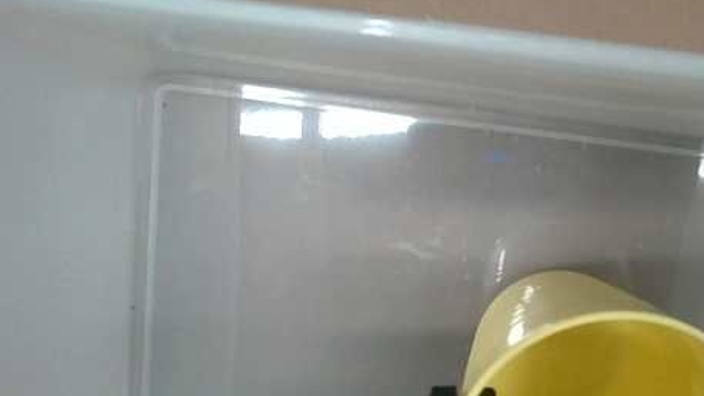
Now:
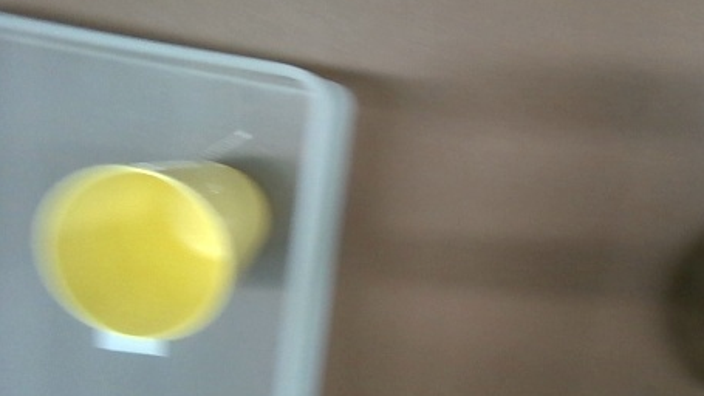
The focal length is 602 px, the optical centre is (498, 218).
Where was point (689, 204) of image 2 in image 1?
out of view
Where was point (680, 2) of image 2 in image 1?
out of view
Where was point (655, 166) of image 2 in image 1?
out of view
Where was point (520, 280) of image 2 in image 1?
out of view
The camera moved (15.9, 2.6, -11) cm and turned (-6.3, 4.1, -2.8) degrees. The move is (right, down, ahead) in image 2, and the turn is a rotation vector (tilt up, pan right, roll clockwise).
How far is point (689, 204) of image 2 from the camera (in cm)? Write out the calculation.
Same point in image 1: out of view, so can't triangulate
Depth ≈ 34.4 cm
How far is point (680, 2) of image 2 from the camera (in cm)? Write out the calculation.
Same point in image 1: out of view, so can't triangulate
Depth ≈ 31.8 cm
